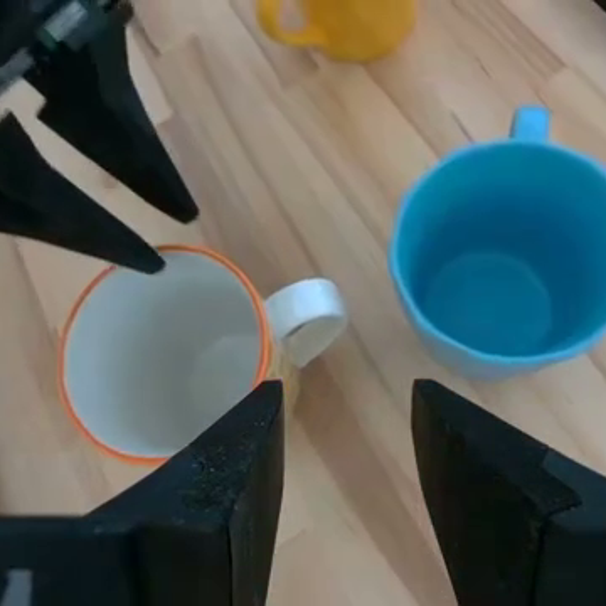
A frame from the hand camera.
[request] If the column index for the orange-rimmed mug at (147, 379) were accidentally copied from the handle at (303, 308), would it be too small or too large, with columns numbered left to right?
A) too small
B) too large
[reply] B)
[request] If your gaze crosses the photo side to side and lands on the orange-rimmed mug at (147, 379) earlier than the orange-yellow mug at (357, 31), which edge is it heading toward, right or left?
A) right
B) left
[reply] A)
[request] Suppose you tipped the photo onto its side so its top edge faced right. Which of the orange-rimmed mug at (147, 379) or the blue mug at (517, 246) would sit nearer the right edge?
A) the orange-rimmed mug
B) the blue mug
[reply] B)
[request] In a swap of the handle at (303, 308) and the blue mug at (517, 246), is the blue mug at (517, 246)'s trip across the image toward the left or right?
A) left
B) right
[reply] A)
[request] To blur out the blue mug at (517, 246) for privacy, which half of the image can stay sharp, left or right?
A) left
B) right
[reply] A)
